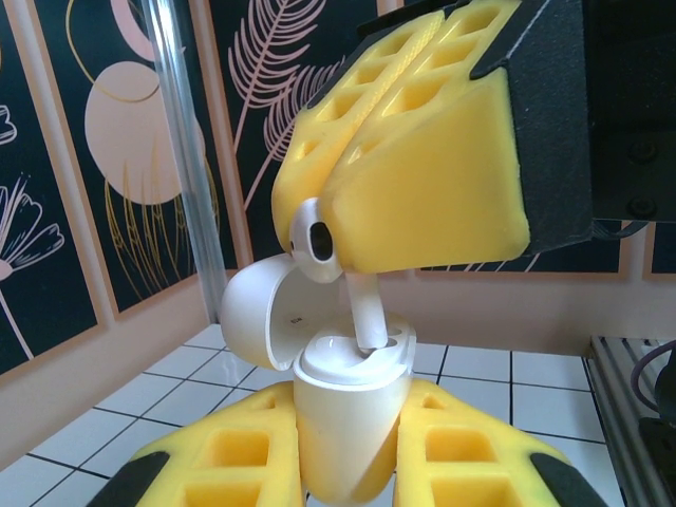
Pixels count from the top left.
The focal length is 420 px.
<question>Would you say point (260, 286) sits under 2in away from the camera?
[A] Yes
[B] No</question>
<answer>B</answer>
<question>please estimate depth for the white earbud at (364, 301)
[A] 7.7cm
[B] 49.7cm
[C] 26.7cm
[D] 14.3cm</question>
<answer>A</answer>
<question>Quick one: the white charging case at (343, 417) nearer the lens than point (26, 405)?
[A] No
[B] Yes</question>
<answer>B</answer>
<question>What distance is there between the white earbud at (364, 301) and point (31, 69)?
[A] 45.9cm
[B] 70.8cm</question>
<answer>B</answer>
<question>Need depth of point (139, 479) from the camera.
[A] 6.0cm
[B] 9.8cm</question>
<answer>A</answer>
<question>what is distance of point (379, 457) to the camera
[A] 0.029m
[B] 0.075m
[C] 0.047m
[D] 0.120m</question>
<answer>B</answer>
